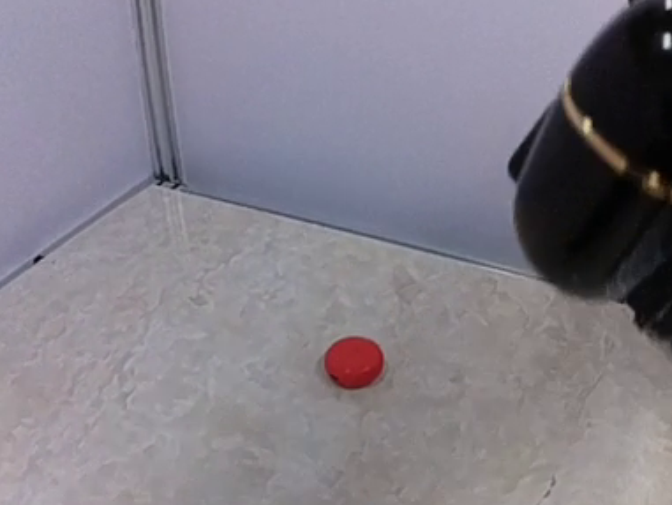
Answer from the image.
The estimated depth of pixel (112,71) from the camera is 77.3 centimeters.
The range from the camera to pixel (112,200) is 82.9 centimeters.
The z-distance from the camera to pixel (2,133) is 64.7 centimeters.
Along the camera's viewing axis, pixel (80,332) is 57.9 centimeters out.
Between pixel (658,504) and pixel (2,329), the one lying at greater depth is pixel (2,329).
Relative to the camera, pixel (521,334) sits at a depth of 54.7 centimeters.
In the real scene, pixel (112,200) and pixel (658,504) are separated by 74.7 centimeters, point to point.
